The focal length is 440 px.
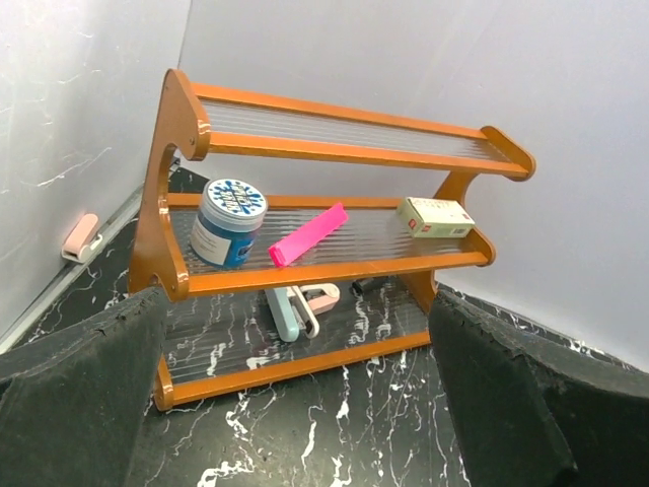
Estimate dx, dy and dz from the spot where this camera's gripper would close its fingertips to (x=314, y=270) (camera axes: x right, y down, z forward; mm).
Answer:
(-2, 11, 339)

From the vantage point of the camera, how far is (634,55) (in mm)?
641

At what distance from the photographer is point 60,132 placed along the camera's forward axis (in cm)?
44.1

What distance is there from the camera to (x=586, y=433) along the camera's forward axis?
0.07 m

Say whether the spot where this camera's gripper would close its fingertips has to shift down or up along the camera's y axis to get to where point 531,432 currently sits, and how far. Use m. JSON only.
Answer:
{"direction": "down", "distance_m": 0.017}

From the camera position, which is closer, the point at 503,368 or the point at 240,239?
the point at 503,368

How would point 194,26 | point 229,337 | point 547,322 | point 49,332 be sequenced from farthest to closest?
point 547,322, point 194,26, point 229,337, point 49,332

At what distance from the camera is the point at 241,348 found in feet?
1.85

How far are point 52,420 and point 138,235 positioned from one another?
18.00 inches

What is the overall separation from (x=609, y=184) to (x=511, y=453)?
79.6cm

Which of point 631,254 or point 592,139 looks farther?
point 631,254

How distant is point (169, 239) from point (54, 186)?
6.82 inches

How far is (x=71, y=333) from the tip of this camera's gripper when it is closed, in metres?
0.07

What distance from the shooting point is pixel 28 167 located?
40.9cm

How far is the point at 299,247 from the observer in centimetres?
49.5

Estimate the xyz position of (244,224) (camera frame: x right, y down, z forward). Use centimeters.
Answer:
(-7.6, -1.8, 41.3)

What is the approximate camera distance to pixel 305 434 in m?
0.52

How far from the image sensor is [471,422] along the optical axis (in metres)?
0.12

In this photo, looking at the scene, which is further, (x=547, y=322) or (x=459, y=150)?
(x=547, y=322)

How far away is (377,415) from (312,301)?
0.573ft

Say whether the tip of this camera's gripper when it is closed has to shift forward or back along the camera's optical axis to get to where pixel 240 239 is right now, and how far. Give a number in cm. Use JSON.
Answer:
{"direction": "forward", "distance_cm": 27.6}

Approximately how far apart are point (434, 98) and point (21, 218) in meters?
0.59

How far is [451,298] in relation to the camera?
0.13 metres

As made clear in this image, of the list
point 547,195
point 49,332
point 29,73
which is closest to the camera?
point 29,73

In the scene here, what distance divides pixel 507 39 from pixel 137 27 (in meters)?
0.51

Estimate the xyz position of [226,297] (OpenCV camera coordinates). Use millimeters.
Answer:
(-139, 77, 614)

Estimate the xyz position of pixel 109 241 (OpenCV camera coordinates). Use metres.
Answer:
(-0.306, -0.002, 0.606)
